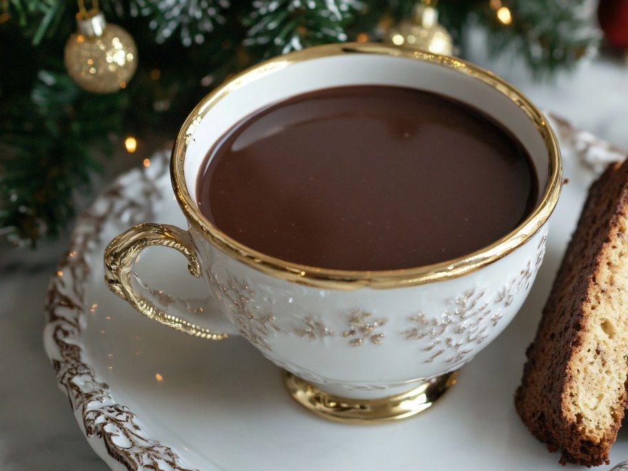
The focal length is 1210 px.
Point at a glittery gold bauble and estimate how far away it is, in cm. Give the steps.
Position in the image: (99, 55)
Edges: (85, 14), (114, 91)
Apparent span = √((114 - 85)² + (91 - 14)²) = 82 px
Real span ≈ 2.5 cm
Distance = focal length · real span / apparent span = 1210 · 2.5 / 82 = 36.9 cm
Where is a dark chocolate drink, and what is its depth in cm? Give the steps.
Position in the image: (368, 179)
Edges: (199, 181), (535, 179)
Apparent span = √((535 - 199)² + (181 - 179)²) = 336 px
Real span ≈ 9.2 cm
Distance = focal length · real span / apparent span = 1210 · 9.2 / 336 = 33.1 cm
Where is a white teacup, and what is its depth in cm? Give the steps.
Position in the image: (350, 310)
Edges: (108, 279), (545, 228)
Apparent span = √((545 - 108)² + (279 - 228)²) = 440 px
Real span ≈ 11.3 cm
Distance = focal length · real span / apparent span = 1210 · 11.3 / 440 = 31.1 cm
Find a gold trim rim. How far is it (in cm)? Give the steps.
Position in the image: (389, 275)
Edges: (170, 177), (561, 181)
Apparent span = √((561 - 170)² + (181 - 177)²) = 391 px
Real span ≈ 9.6 cm
Distance = focal length · real span / apparent span = 1210 · 9.6 / 391 = 29.7 cm
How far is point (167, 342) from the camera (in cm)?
35.1
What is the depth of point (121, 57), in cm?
37.0
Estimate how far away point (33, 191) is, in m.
0.384
